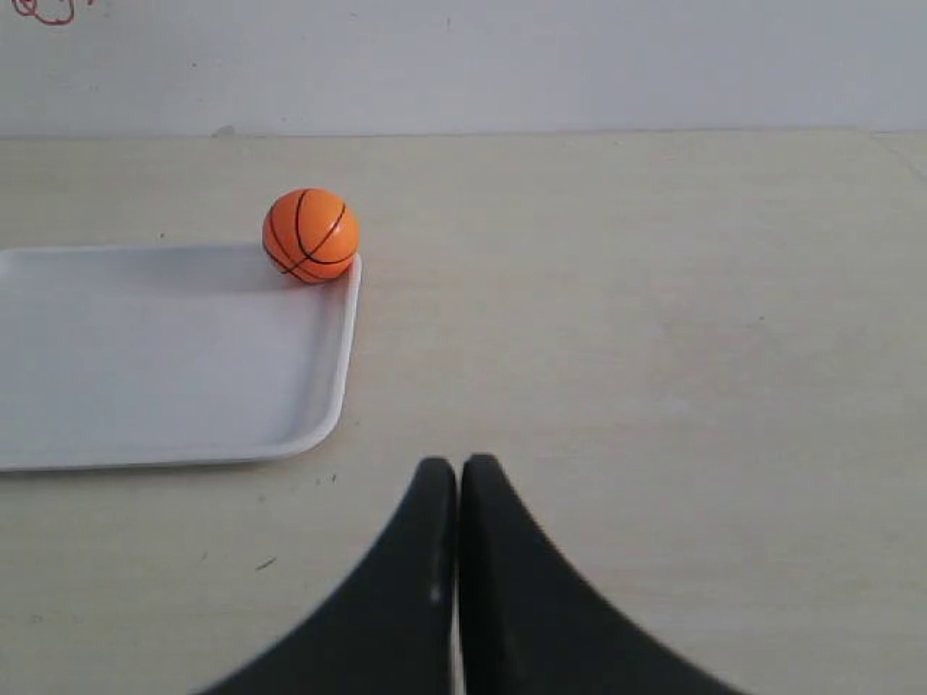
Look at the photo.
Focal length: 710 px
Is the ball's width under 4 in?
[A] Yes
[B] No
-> [A]
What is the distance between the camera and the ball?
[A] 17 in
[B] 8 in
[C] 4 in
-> [A]
